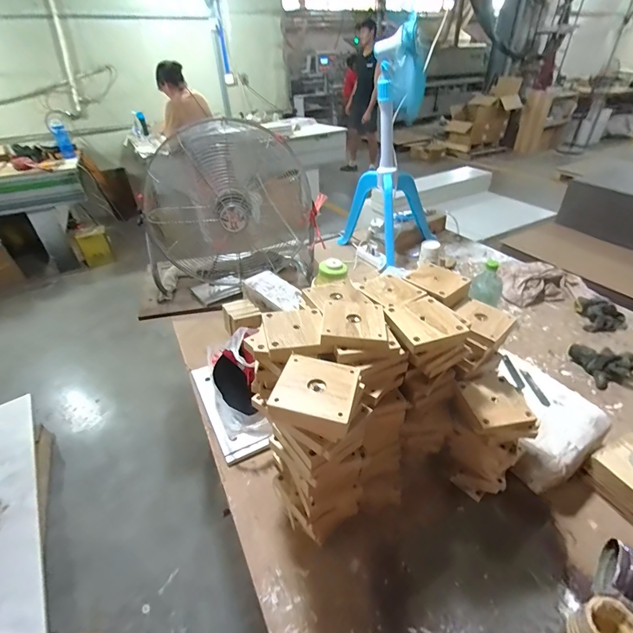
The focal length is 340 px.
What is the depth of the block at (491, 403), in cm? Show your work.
Endpoints: (456, 405), (527, 405)
Real span ≈ 10.5 cm
Apparent span = 527 − 456 = 71 px
Depth = focal length × real span ÷ apparent span = 340 × 10.5 ÷ 71 = 50.3 cm
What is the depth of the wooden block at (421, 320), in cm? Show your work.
Endpoints: (394, 334), (457, 315)
Real span ≈ 8.9 cm
Apparent span = √((457 − 394)² + (334 − 315)²) = 66 px
Depth = focal length × real span ÷ apparent span = 340 × 8.9 ÷ 66 = 45.8 cm
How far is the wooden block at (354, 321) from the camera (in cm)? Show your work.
Endpoints: (322, 324), (386, 324)
Real span ≈ 8.4 cm
Apparent span = 386 − 322 = 64 px
Depth = focal length × real span ÷ apparent span = 340 × 8.4 ÷ 64 = 44.6 cm
